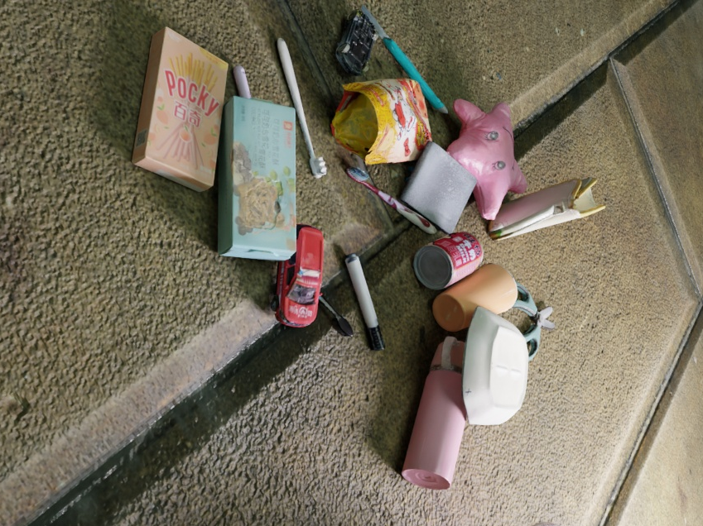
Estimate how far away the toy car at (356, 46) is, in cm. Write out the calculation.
Edge pixels: (366, 16), (344, 72)
True size across the line of sight ≈ 8.3 cm
Apparent size = √((366 − 344)² + (72 − 16)²) = 60 px
Focal length ≈ 760 px
Depth = focal length × true size ÷ apparent size = 760 × 8.3 ÷ 60 = 105.1 cm
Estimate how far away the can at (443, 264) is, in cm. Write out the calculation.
Edge pixels: (415, 276), (480, 244)
True size across the line of sight ≈ 10.4 cm
Apparent size = √((480 − 415)² + (276 − 244)²) = 72 px
Depth = focal length × true size ÷ apparent size = 760 × 10.4 ÷ 72 = 109.8 cm
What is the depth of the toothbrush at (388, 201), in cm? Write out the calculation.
Edge pixels: (346, 167), (436, 233)
True size across the line of sight ≈ 15.5 cm
Apparent size = √((436 − 346)² + (233 − 167)²) = 112 px
Depth = focal length × true size ÷ apparent size = 760 × 15.5 ÷ 112 = 105.2 cm
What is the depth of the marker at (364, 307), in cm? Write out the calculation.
Edge pixels: (350, 254), (378, 350)
True size across the line of sight ≈ 12.9 cm
Apparent size = √((378 − 350)² + (350 − 254)²) = 100 px
Depth = focal length × true size ÷ apparent size = 760 × 12.9 ÷ 100 = 98.0 cm
